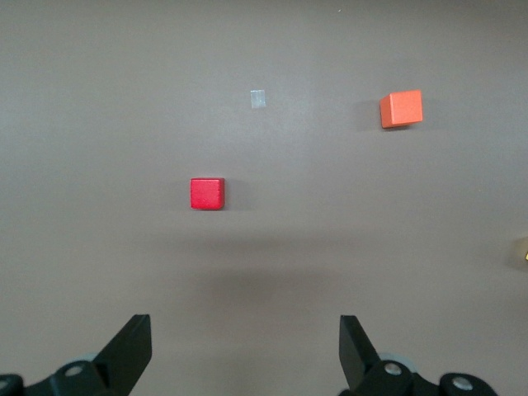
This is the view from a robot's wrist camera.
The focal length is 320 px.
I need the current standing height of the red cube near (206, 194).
0.045 meters.

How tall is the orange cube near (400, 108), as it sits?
0.048 meters.

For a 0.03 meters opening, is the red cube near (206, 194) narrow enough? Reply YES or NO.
NO.

